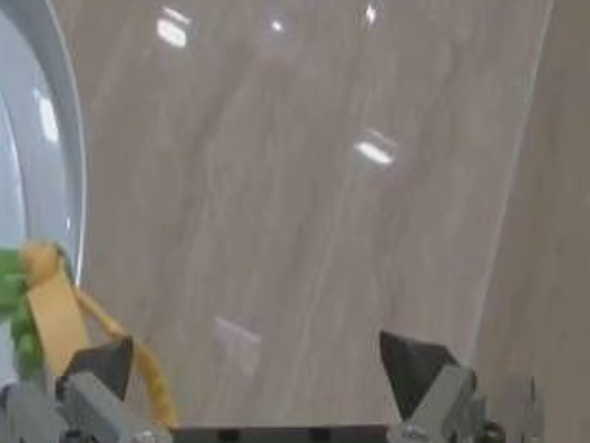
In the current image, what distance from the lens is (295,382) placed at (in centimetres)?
61.4

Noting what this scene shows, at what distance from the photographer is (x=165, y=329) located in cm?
59.7

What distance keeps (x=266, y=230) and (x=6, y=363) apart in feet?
1.246

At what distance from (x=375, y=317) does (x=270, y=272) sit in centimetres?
11.1

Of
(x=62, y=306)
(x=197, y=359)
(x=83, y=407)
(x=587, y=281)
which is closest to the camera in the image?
(x=83, y=407)

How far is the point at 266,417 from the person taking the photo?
1.994 feet

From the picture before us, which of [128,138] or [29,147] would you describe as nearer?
[29,147]

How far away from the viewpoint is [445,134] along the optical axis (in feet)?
2.181

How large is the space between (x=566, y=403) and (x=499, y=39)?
0.324 m

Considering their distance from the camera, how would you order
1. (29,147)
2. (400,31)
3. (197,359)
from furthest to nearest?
(400,31), (197,359), (29,147)

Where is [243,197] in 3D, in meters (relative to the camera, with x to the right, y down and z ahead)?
(-0.054, -0.019, 0.622)

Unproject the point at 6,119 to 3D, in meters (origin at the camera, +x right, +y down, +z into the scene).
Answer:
(-0.147, -0.039, 0.300)

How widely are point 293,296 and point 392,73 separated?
0.206 meters

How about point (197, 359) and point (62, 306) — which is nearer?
point (62, 306)

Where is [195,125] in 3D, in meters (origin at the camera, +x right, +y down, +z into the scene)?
(-0.102, -0.074, 0.619)

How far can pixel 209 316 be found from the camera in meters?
0.605

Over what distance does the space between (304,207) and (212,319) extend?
0.409 feet

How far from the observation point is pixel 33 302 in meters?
0.249

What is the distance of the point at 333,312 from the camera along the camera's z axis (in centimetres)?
62.7

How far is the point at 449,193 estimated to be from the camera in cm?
65.9

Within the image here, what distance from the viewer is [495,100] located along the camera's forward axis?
26.73 inches

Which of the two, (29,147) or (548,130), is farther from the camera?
(548,130)

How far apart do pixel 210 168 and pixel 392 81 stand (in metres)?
0.204
